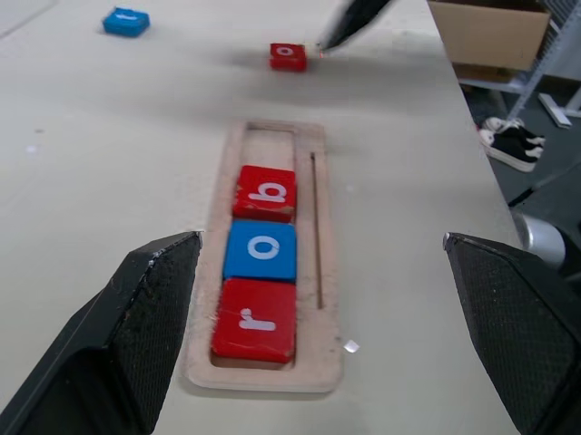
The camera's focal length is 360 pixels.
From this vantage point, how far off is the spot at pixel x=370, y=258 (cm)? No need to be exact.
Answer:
18
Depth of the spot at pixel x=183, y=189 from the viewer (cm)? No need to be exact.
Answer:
20
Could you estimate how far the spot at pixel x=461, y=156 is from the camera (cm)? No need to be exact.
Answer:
25
